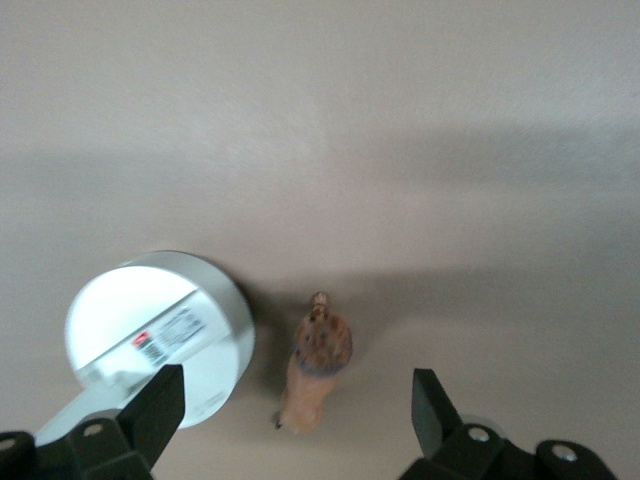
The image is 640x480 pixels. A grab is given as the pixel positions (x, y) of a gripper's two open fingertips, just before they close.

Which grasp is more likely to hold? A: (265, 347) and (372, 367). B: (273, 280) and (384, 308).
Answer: A

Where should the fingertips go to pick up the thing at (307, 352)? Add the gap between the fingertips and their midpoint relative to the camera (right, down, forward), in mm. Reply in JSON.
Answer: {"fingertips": [[272, 354], [352, 384]], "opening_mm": 51, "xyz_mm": [-6, 75, 232]}

